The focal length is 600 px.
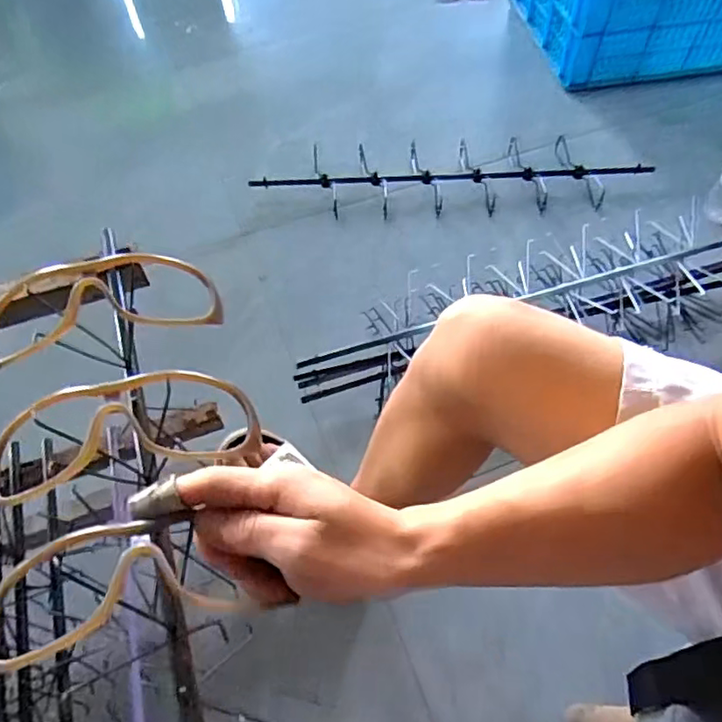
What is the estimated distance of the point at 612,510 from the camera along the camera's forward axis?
32.6 cm

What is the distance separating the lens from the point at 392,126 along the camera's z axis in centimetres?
115.0

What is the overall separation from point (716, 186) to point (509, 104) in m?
0.428

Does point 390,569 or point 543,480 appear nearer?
point 390,569

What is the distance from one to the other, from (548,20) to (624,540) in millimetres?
1285

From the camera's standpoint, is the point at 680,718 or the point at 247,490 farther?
the point at 680,718

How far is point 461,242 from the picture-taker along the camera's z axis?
41.19 inches

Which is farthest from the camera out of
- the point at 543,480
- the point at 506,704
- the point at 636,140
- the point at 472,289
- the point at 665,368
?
the point at 636,140

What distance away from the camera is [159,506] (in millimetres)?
285

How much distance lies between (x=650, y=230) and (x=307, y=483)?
33.08 inches

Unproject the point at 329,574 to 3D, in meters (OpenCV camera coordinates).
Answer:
(-0.015, 0.098, 0.276)

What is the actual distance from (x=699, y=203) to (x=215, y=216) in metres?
0.839

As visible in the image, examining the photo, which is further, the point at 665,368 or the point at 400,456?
the point at 400,456

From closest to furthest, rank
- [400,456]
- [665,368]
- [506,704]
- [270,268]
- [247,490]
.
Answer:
[247,490] → [665,368] → [400,456] → [506,704] → [270,268]

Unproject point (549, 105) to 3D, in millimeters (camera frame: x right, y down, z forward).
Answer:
(381, -516, 1217)

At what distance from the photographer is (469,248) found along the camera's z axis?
1.040 metres

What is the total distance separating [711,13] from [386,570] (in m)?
1.367

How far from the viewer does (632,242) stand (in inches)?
37.66

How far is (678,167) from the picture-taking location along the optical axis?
3.567 ft

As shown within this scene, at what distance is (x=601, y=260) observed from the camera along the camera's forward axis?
0.920 m

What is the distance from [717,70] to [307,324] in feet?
3.417

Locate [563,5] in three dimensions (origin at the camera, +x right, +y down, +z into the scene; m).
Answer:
(0.409, -0.717, 1.216)

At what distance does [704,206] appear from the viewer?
1.048m
